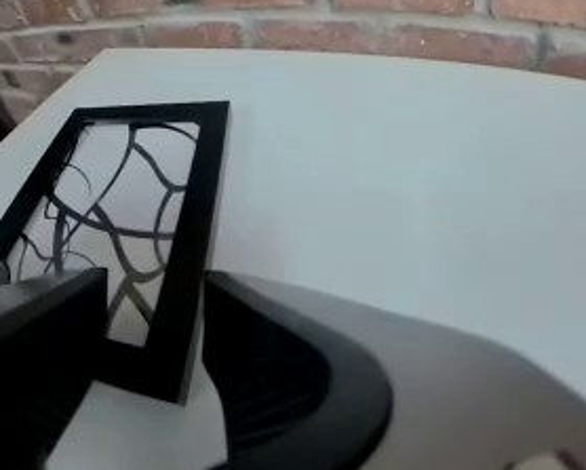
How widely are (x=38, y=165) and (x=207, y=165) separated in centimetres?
10.2

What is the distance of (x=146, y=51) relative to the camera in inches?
9.12

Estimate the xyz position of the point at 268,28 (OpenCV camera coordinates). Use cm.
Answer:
(-0.9, -16.6, 23.2)

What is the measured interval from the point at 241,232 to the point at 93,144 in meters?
0.103

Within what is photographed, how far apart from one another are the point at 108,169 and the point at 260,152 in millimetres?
84

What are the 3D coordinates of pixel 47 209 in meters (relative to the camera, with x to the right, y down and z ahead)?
(-0.119, -0.005, 0.130)

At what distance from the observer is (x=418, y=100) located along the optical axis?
200 mm

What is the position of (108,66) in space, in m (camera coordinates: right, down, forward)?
(-0.154, -0.143, 0.217)

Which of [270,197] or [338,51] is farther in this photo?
[338,51]

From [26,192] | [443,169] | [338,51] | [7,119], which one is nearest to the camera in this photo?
[26,192]

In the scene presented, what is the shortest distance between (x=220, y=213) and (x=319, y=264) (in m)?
0.049

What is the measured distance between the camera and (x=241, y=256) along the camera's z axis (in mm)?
142

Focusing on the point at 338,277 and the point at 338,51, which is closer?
the point at 338,277

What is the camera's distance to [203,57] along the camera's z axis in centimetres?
22.5

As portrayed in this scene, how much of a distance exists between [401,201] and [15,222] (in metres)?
0.190

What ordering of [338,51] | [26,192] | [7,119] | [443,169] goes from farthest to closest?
[7,119] → [338,51] → [443,169] → [26,192]

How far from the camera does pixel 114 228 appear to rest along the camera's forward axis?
130mm

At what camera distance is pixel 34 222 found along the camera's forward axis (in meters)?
0.126

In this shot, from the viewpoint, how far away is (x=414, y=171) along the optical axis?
0.562ft

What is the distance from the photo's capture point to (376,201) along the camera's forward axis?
0.161 meters

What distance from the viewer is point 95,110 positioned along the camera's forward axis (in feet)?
0.554

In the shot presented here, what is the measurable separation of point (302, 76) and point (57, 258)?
7.47 inches
